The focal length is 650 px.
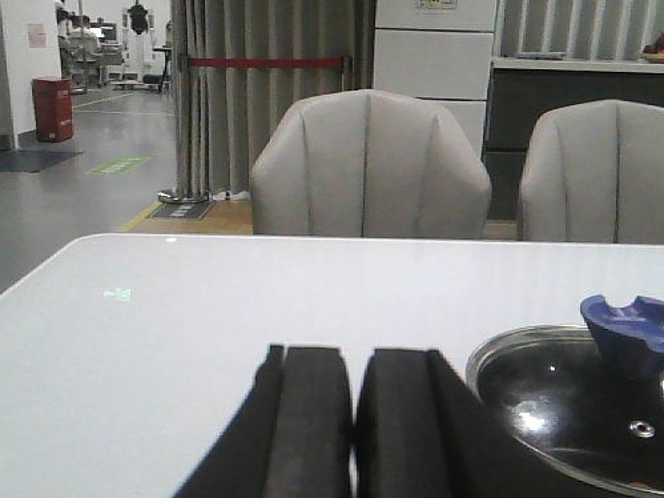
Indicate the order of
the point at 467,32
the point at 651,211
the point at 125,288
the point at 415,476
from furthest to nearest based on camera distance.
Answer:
the point at 467,32 → the point at 651,211 → the point at 125,288 → the point at 415,476

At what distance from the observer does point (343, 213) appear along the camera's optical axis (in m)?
1.38

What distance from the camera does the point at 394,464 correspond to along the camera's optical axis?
8.6 cm

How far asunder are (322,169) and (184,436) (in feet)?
3.08

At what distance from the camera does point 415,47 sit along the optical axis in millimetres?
3079

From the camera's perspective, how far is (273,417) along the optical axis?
0.09 m

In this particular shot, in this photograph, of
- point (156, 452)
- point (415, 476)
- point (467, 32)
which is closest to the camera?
point (415, 476)

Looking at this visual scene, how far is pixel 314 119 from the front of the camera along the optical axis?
1.35 meters

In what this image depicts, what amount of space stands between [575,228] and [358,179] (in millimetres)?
464

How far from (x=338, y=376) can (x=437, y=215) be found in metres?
1.24

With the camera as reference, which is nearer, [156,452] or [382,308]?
[156,452]

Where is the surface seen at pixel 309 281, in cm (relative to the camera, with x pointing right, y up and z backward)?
(-2.6, -3.8, -76.0)

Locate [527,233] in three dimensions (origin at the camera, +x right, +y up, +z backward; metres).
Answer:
(0.382, 0.030, -1.259)

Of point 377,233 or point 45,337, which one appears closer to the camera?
point 45,337

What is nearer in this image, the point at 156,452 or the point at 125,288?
the point at 156,452

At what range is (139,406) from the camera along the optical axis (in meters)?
0.50

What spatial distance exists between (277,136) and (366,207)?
0.24 metres

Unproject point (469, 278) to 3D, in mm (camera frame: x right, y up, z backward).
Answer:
(165, -36, -781)

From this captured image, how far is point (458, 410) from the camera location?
9.1cm

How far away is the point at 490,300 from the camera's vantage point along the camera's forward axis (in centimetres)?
71.5

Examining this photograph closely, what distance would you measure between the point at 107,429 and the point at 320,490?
43.4 centimetres

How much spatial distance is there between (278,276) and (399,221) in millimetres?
640

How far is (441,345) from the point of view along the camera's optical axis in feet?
1.99
